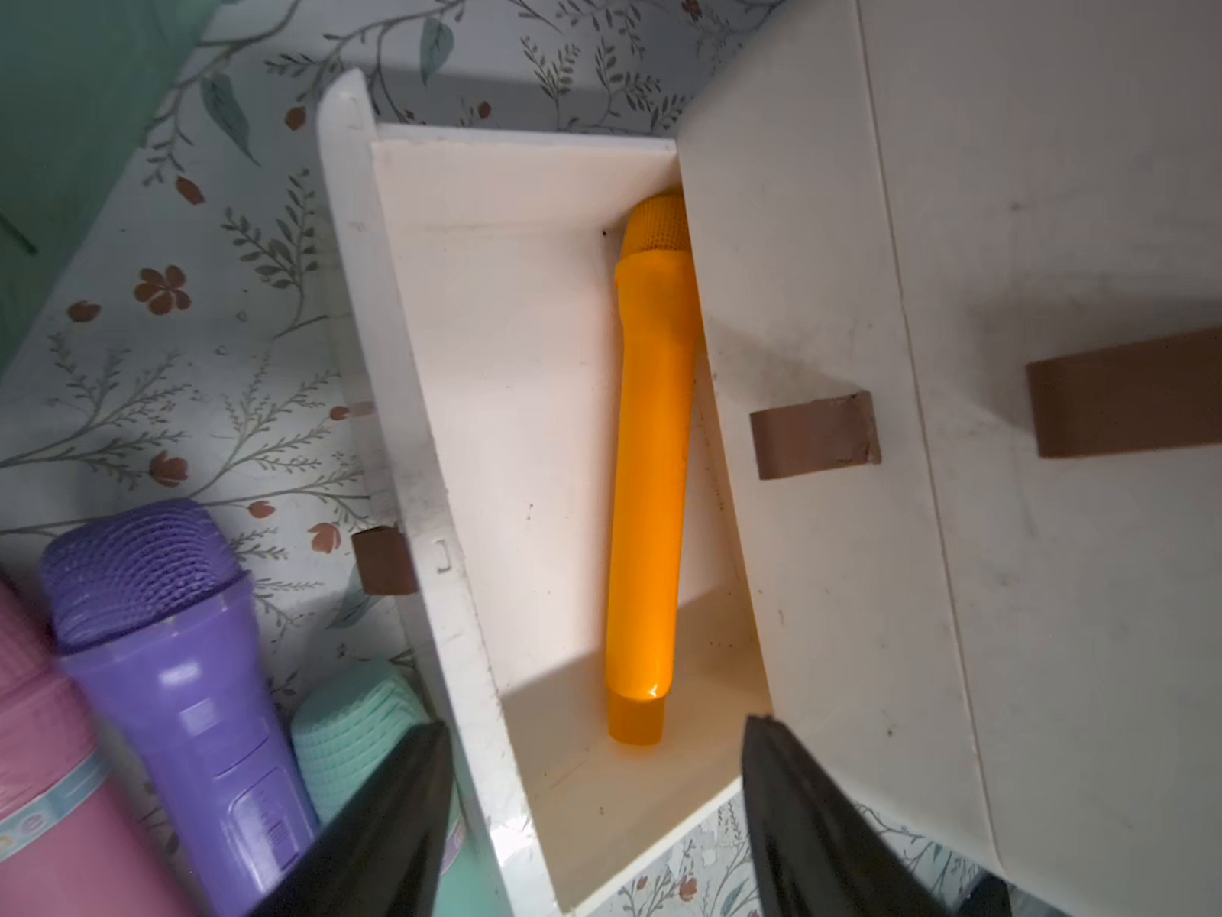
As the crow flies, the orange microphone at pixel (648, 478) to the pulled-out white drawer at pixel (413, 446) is 11.6cm.
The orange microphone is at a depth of 23.6cm.
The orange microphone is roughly 3.4cm across.
